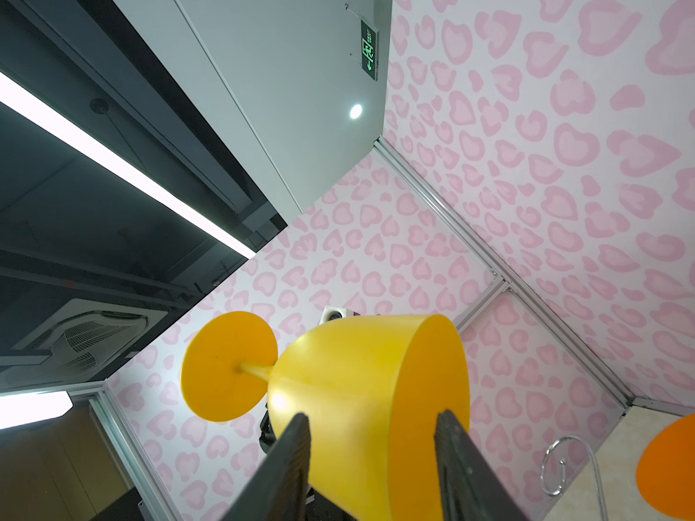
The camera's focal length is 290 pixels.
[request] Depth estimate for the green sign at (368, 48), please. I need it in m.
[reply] 1.909 meters
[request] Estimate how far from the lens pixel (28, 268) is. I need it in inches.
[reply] 75.5 inches
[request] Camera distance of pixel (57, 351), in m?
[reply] 2.350 meters
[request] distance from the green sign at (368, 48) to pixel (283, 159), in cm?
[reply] 99.1 centimeters
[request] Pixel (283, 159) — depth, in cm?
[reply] 243.1 centimeters
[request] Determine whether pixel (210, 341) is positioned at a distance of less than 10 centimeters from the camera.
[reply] no
